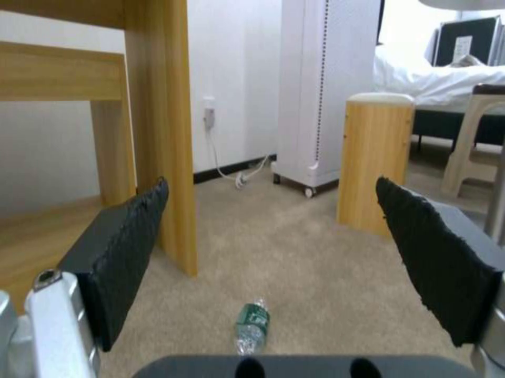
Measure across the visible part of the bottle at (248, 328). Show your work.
Real size ≈ 7.4 cm
Edge pixels: (234, 328), (268, 328)
Size in the image = 268 − 234 = 34 px
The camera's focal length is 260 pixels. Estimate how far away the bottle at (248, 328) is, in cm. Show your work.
Depth = focal length × real size ÷ size in the image = 260 × 7.4 ÷ 34 = 56.6 cm
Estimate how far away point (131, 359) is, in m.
0.544
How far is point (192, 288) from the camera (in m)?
0.737
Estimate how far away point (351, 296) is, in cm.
71.4
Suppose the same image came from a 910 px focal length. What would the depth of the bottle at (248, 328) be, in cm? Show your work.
Depth = focal length × real size ÷ size in the image = 910 × 7.4 ÷ 34 = 198.1 cm
